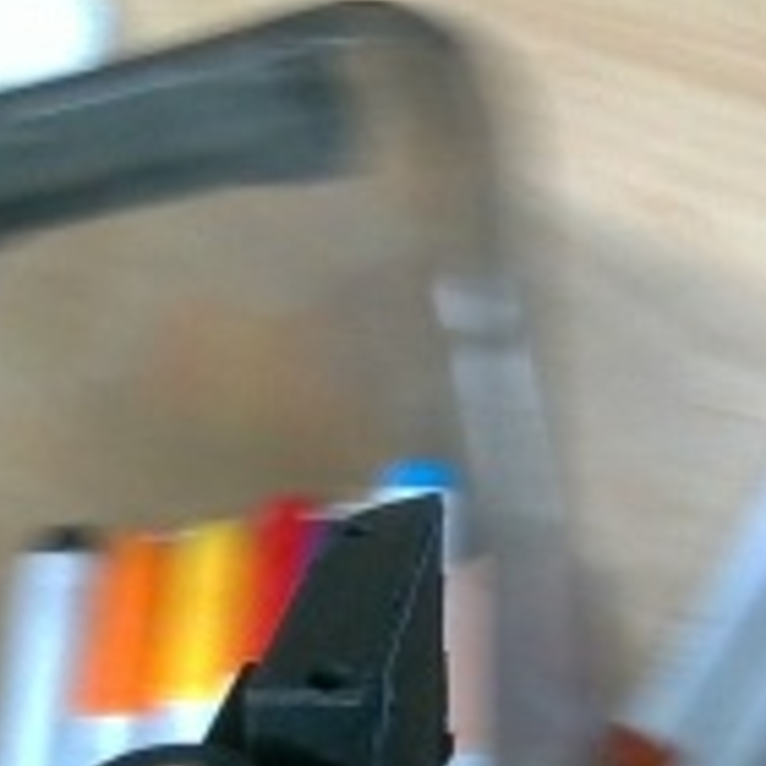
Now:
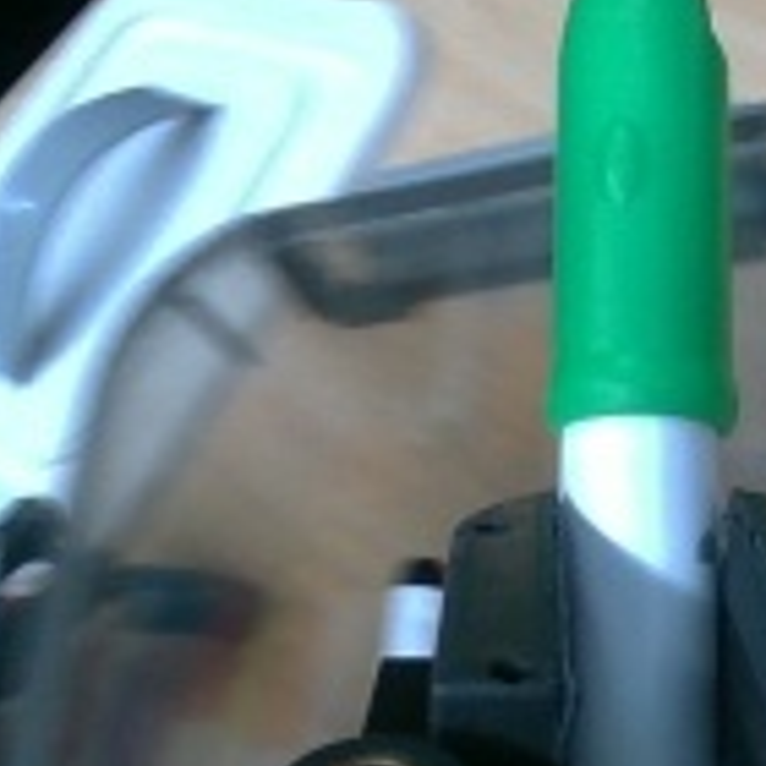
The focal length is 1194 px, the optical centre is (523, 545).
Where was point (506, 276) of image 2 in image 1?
[85, 202]
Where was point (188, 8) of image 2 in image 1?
out of view
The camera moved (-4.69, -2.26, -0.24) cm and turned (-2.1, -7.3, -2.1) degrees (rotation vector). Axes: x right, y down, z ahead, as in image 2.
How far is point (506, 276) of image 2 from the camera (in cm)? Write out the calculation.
In image 1: (85, 202)
Lens distortion: small
With the camera's turn undone = (85, 202) rotated by (2.1, 7.3, 2.1) degrees = (260, 155)
Disparity in x = 260 − 506 = -246 px
Pixels from centre = 260 − 523 = -263 px
Depth = (focal length × move right − pixels from centre × move ahead) / disparity = (1194 × (-4.69) − (-263) × (-0.24)) / (-246) = (-5599.86 − 63.12) / (-246) = -5662.98 / (-246) = 23.0 cm
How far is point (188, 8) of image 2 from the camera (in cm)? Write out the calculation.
In image 1: out of view, so can't triangulate
Depth ≈ 46.8 cm
